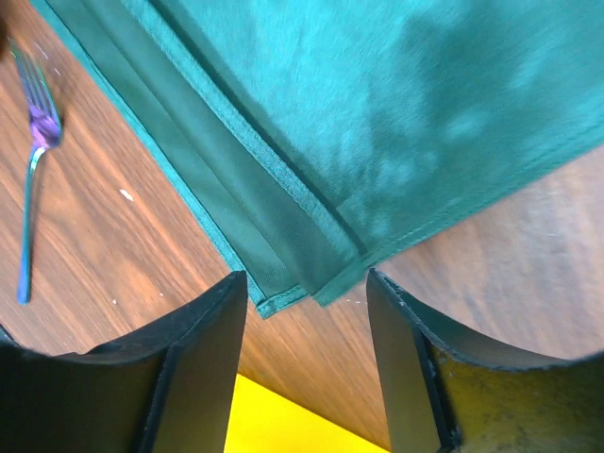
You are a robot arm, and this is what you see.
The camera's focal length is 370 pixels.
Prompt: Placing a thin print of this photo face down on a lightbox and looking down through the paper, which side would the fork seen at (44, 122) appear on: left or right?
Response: Right

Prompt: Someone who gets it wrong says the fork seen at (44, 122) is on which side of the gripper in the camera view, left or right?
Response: Right

